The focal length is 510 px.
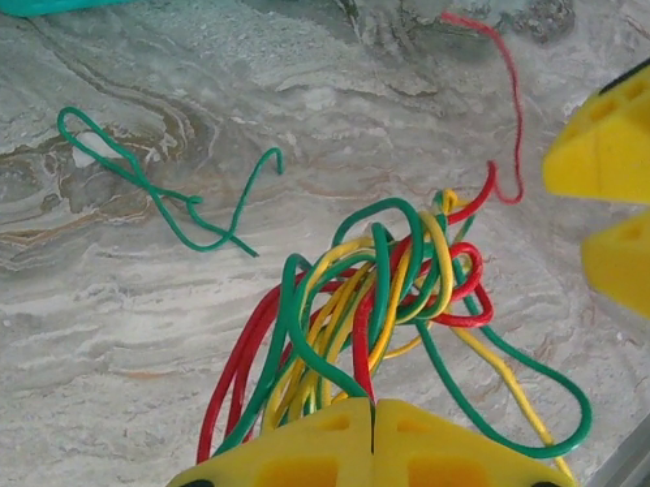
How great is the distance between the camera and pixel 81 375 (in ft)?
0.74

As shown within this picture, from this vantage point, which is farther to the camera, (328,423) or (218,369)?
(218,369)

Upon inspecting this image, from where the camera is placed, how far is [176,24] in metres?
0.30

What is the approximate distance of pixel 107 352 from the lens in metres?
0.23

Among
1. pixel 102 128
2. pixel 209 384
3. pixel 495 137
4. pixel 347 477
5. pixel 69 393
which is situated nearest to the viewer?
pixel 347 477

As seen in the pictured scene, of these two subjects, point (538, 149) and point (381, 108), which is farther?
point (538, 149)

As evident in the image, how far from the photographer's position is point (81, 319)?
23.4 cm

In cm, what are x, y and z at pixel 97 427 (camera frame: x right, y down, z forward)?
(-9.6, 7.8, 22.3)

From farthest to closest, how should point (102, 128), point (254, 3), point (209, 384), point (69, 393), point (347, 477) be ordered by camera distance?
point (254, 3), point (102, 128), point (209, 384), point (69, 393), point (347, 477)

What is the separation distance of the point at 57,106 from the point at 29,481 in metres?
0.17

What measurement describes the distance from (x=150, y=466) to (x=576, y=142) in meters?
0.21

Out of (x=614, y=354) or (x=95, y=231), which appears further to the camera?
(x=614, y=354)

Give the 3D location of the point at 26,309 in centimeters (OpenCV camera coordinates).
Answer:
(-12.7, 2.8, 22.8)

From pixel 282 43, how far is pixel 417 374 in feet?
0.71

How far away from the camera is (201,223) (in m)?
0.26

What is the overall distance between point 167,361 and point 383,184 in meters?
0.16

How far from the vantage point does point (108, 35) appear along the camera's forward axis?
0.920 ft

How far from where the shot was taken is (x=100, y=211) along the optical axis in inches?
9.89

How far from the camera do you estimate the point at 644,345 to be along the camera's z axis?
0.35m

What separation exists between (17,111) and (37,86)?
1.7 centimetres

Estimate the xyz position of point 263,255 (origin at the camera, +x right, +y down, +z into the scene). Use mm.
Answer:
(-32, 6, 274)

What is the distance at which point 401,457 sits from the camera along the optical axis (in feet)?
0.23

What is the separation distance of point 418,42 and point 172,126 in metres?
0.19
